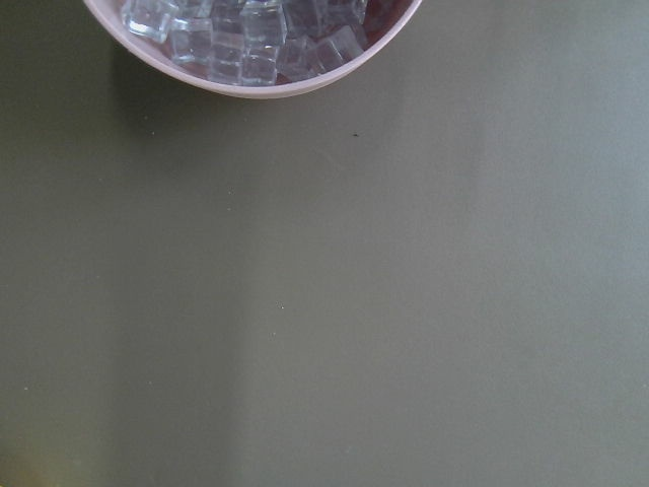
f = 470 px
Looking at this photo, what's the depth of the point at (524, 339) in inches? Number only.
13.4
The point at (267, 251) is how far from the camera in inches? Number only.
13.1
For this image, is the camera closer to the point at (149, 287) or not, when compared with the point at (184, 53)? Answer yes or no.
no
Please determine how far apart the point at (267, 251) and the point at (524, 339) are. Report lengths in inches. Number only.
7.7
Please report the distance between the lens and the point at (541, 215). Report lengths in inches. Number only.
13.2
